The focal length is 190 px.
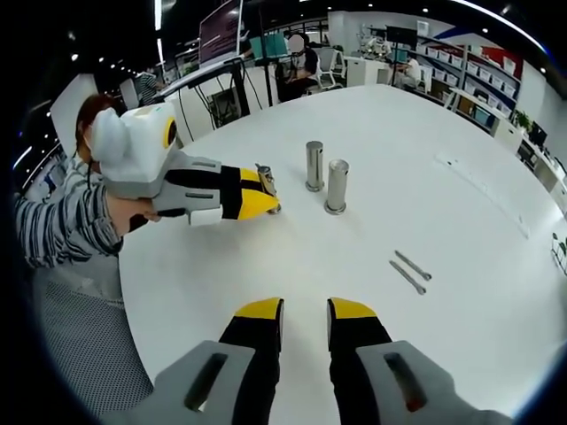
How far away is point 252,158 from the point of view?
0.308 meters

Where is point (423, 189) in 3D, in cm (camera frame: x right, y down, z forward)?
(19.4, -4.0, 23.2)

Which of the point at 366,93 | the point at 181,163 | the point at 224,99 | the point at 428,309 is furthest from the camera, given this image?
the point at 224,99

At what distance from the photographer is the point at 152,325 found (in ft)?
0.458

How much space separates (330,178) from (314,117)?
295 mm

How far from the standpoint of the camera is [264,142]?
342 mm

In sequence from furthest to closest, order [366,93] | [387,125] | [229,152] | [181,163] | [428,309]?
[366,93]
[387,125]
[229,152]
[181,163]
[428,309]

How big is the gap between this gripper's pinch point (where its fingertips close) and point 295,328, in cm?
4.0

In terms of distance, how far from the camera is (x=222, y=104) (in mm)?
1921

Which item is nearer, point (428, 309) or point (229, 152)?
point (428, 309)

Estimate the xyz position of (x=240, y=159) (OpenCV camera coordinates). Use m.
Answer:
(-0.096, -0.100, 0.310)

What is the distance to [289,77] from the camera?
1696mm

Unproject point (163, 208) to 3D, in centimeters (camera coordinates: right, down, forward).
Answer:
(-10.9, -0.7, 12.8)

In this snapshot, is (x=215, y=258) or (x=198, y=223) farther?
(x=215, y=258)

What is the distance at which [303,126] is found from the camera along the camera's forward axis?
0.375m

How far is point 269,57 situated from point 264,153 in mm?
1546

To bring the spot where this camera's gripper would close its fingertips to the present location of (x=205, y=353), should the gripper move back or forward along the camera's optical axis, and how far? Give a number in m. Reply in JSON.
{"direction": "back", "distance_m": 0.075}

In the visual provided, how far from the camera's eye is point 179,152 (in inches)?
6.69

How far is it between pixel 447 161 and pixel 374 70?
3297 mm

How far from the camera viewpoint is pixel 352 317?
7.6cm

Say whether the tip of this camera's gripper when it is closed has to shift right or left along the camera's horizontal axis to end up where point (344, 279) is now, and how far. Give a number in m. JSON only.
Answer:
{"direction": "right", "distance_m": 0.043}

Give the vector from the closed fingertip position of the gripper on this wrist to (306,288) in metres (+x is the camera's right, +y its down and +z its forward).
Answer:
(0.006, 0.005, 0.041)

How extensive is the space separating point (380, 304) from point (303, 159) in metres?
0.234

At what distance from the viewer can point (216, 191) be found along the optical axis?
0.537ft

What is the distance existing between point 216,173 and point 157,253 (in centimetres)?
14.3

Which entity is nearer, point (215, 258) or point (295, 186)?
point (215, 258)

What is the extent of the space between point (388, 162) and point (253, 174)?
21.8cm
